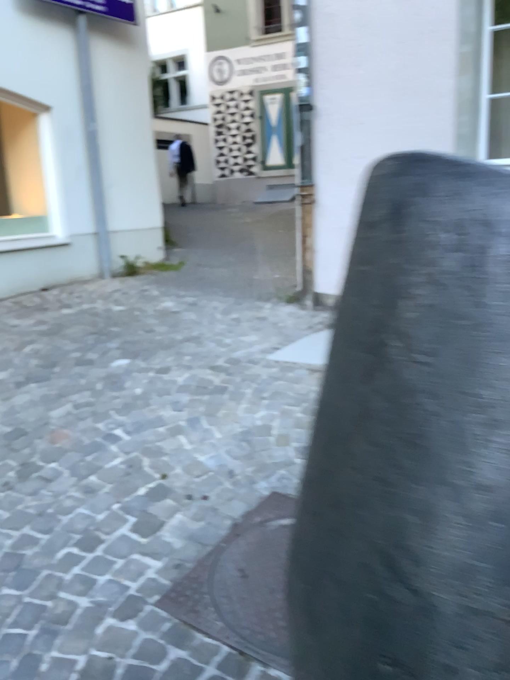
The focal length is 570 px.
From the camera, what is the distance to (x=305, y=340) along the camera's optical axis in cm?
346

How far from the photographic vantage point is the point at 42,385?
9.82ft

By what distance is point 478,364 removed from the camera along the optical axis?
0.58m

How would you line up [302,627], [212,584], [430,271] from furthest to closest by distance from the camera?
[212,584]
[302,627]
[430,271]

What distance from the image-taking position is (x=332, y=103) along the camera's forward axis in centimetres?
402

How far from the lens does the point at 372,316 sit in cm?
68

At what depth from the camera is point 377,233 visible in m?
0.68

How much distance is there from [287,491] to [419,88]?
2834mm

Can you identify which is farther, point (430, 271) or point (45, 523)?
point (45, 523)

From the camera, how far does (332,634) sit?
696 millimetres

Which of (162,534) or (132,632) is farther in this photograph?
(162,534)

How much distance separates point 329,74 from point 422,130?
786 mm

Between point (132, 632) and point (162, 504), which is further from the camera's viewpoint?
point (162, 504)

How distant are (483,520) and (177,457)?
188 centimetres

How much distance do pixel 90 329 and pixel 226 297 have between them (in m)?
1.21

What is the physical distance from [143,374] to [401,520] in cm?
257

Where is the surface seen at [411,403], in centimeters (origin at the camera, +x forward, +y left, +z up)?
(63, -17, -8)

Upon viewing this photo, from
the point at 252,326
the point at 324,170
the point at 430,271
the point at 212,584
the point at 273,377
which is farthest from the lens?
the point at 324,170

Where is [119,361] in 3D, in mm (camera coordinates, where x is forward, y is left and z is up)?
(3262, 768, -164)

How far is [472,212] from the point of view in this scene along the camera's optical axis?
0.60 m

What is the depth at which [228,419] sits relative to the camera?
2.60 meters

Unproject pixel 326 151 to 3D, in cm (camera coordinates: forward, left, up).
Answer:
(416, -53, 132)

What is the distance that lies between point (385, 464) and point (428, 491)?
0.06 meters
